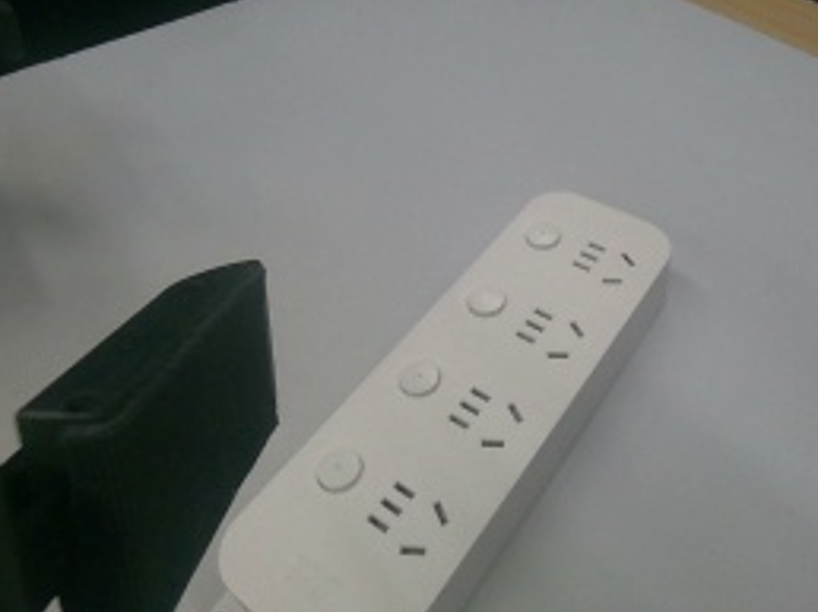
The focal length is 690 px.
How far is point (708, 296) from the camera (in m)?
0.31
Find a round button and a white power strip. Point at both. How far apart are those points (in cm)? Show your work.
Round button: pixel (344, 464), depth ≈ 22.5 cm
White power strip: pixel (363, 543), depth ≈ 20.8 cm
Difference across the image ≈ 2.1 cm
Depth difference = 22.5 - 20.8 = 1.7 cm
Distance = sqrt(difference across the image^2 + depth difference^2) = sqrt(2.1^2 + 1.7^2) = 2.7 cm
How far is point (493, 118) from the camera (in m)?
0.41
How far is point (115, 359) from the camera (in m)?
0.07
